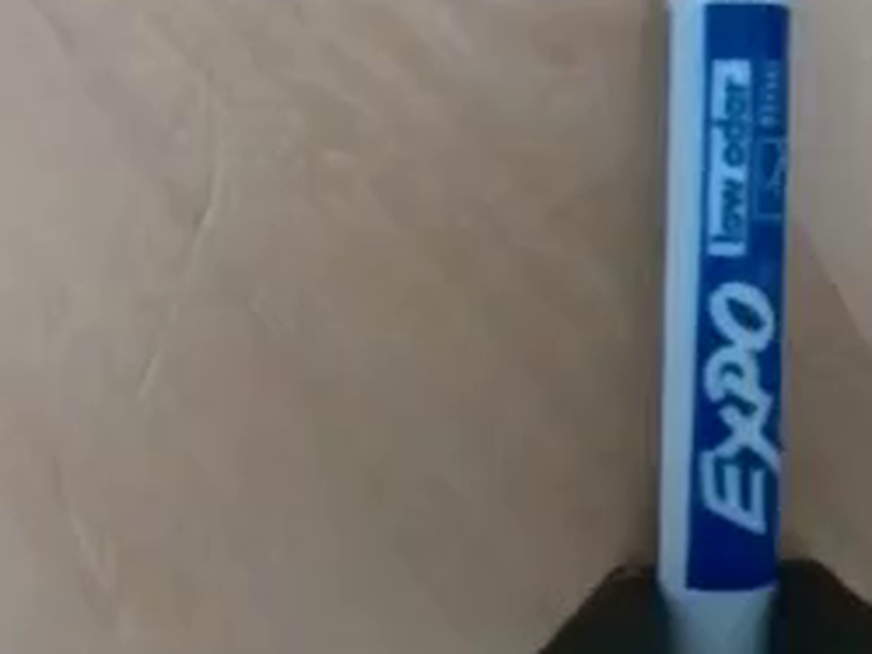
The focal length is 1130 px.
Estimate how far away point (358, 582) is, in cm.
9.3
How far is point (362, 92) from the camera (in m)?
0.085
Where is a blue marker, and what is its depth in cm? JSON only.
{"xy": [719, 274], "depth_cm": 8.8}
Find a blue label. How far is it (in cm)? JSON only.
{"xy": [744, 26], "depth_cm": 8.4}
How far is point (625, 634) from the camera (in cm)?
8.7
